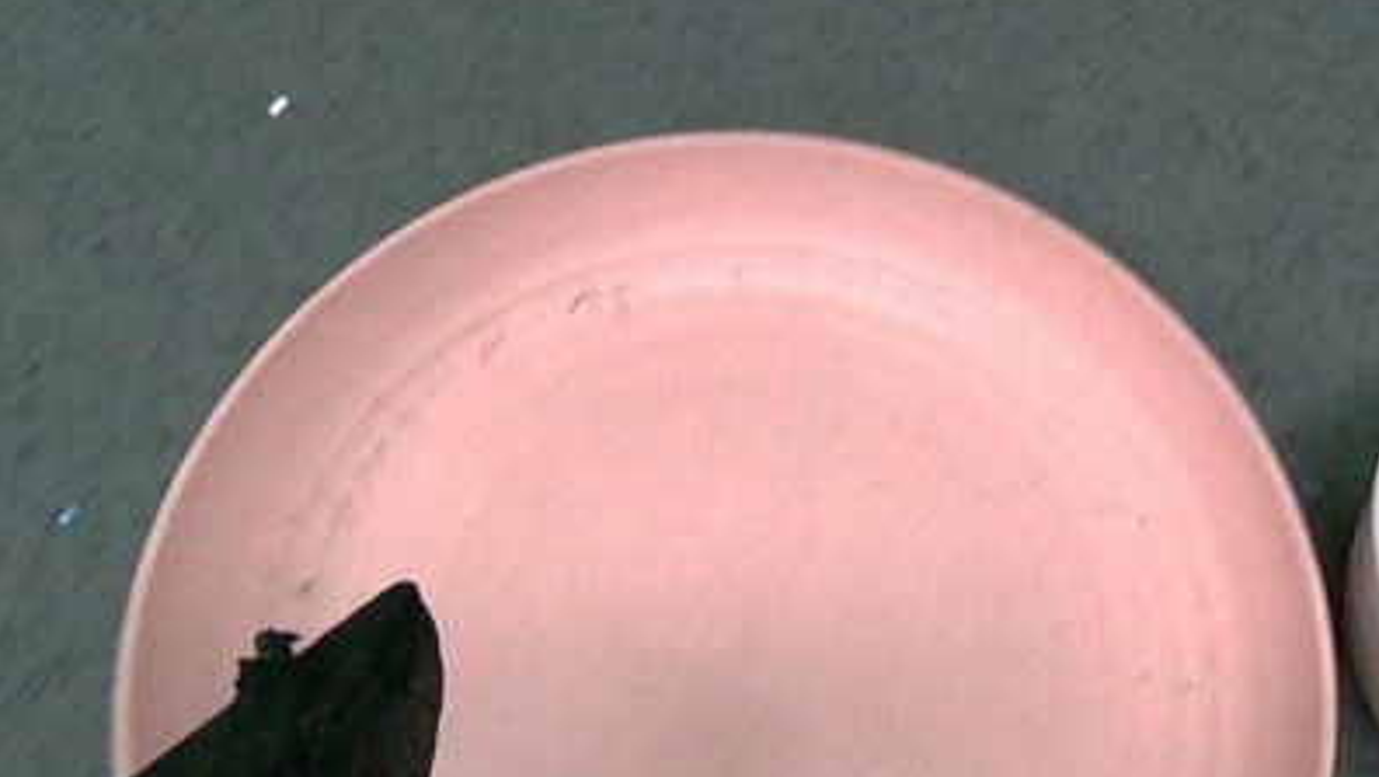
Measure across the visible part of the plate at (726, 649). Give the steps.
Real span ≈ 22.0 cm
Edges: (116, 668), (1335, 668)
Span in pixels = 1335 - 116 = 1219 px
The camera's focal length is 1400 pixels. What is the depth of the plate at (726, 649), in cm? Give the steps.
Depth = focal length * real span / span in pixels = 1400 * 22.0 / 1219 = 25.3 cm
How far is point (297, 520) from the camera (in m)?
0.28
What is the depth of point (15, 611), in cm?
27.4
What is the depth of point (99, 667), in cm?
26.9
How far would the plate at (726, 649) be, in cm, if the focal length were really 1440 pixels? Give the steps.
Depth = focal length * real span / span in pixels = 1440 * 22.0 / 1219 = 26.0 cm
